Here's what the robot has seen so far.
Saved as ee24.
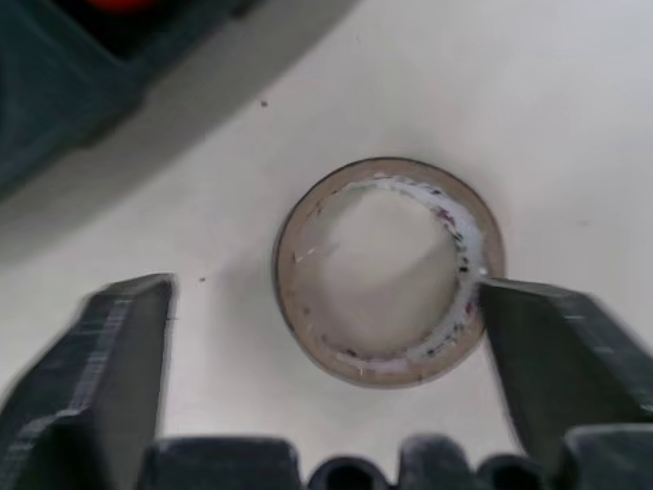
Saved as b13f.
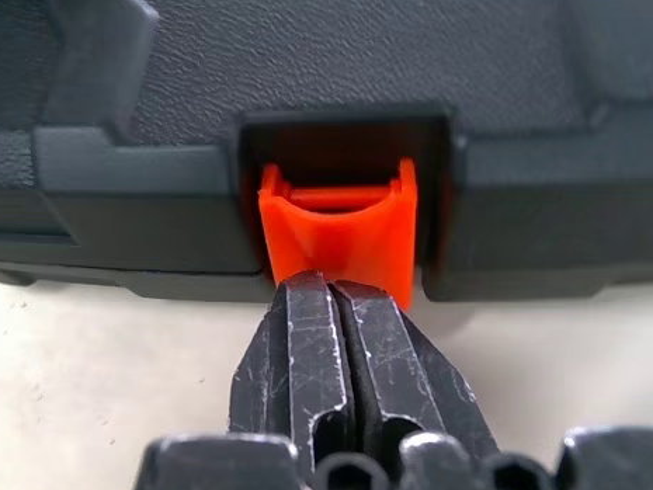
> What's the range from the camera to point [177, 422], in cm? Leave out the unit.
12.7
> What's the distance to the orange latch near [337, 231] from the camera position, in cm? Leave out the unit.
8.8
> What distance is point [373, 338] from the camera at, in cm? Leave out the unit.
7.2
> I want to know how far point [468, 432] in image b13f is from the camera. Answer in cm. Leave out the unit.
6.1
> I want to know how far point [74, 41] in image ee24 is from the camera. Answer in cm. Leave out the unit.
10.6
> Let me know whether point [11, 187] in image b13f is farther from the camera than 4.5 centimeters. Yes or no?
yes
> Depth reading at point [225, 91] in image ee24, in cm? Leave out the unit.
13.4
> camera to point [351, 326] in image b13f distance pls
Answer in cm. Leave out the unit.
7.6
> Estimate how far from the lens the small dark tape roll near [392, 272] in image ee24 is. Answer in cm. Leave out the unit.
13.6
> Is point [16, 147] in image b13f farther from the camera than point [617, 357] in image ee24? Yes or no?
yes
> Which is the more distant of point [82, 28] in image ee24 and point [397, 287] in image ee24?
point [397, 287] in image ee24
